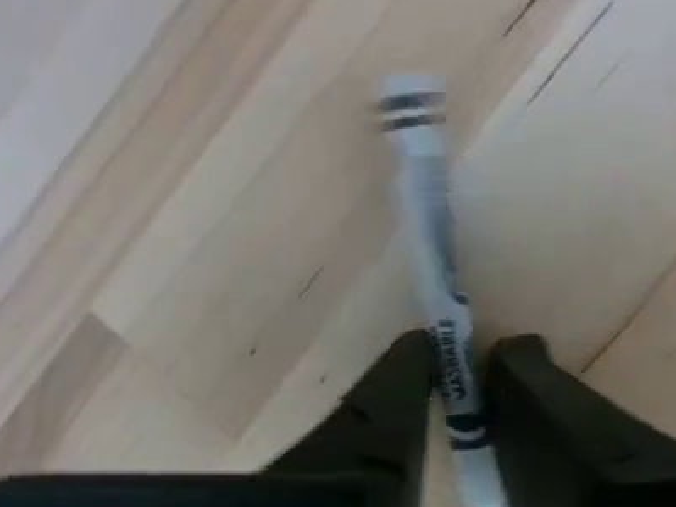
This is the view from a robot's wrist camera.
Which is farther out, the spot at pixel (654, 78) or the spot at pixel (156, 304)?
The spot at pixel (156, 304) is deeper.
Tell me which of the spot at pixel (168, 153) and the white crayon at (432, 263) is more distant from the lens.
The spot at pixel (168, 153) sits farther back.
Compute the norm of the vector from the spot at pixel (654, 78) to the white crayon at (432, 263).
It's about 5.4cm.
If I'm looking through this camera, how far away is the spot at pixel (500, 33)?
About 10.1cm.
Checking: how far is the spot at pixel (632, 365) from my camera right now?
The camera is 9.2cm from the spot at pixel (632, 365).
